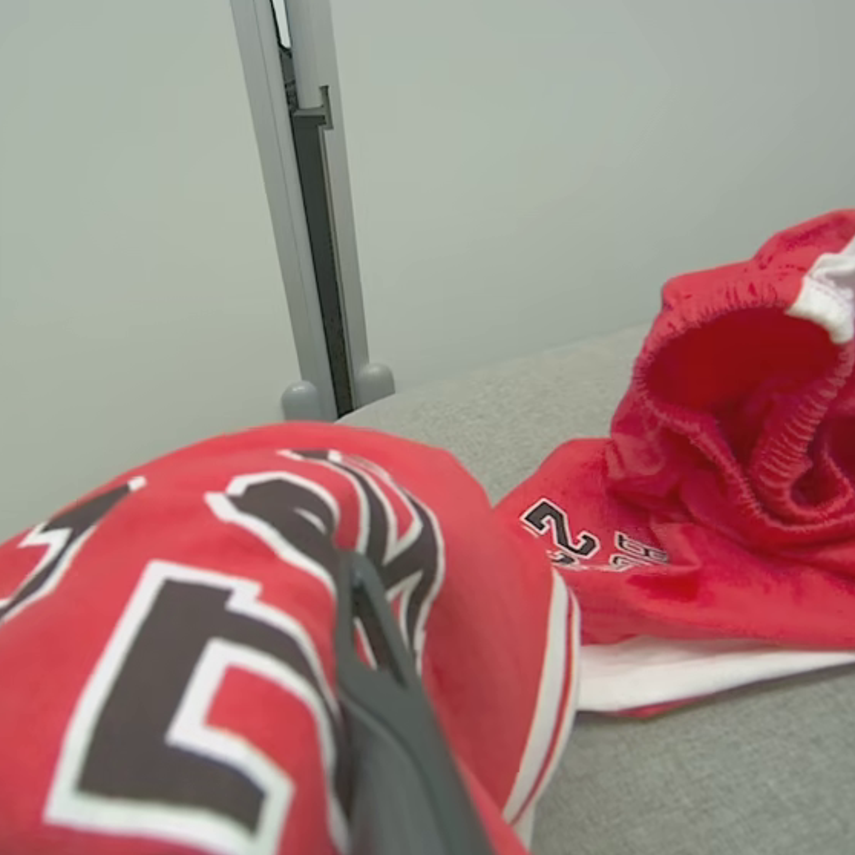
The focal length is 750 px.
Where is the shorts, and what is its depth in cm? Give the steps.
Position in the image: (799, 494)
Endpoints: (762, 247), (842, 665)
Span in the image = sqrt((842 - 762)^2 + (665 - 247)^2) = 426 px
Physical span ≈ 13.7 cm
Distance = focal length * physical span / span in the image = 750 * 13.7 / 426 = 24.1 cm
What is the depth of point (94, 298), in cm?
66.7
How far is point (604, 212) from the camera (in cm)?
73.1
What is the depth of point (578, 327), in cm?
80.1
